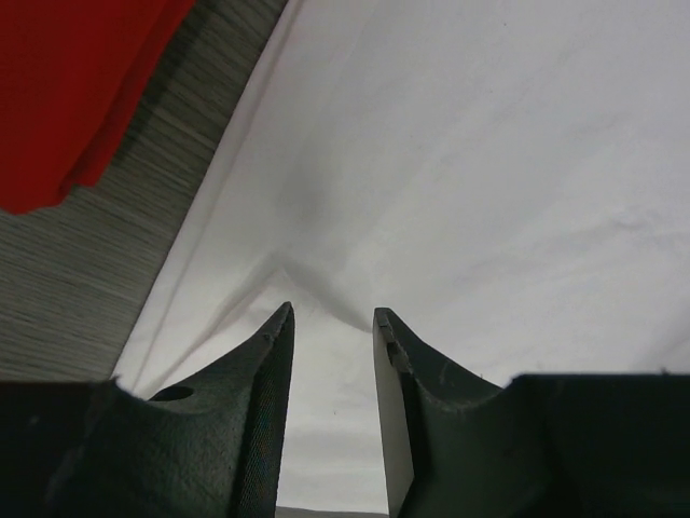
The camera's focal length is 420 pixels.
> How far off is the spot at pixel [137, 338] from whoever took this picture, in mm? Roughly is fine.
The depth is 167 millimeters.
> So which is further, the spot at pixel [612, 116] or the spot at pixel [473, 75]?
the spot at pixel [612, 116]
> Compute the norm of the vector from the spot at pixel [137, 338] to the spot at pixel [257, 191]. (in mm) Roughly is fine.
76 millimeters
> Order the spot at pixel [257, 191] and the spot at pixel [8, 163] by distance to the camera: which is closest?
The spot at pixel [8, 163], I think.
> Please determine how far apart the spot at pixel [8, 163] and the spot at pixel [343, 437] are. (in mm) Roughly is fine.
About 205 millimeters.
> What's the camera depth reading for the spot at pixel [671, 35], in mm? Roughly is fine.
About 181 millimeters from the camera.
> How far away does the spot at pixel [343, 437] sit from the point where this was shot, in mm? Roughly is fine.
About 242 millimeters from the camera.
